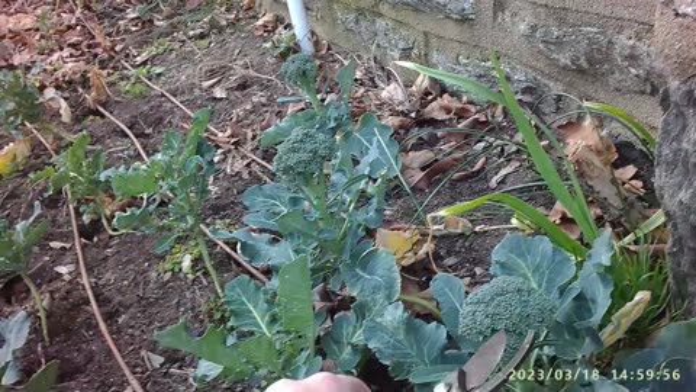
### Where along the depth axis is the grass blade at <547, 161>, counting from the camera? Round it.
1.8 metres or so.

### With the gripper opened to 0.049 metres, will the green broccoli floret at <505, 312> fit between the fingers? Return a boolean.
false

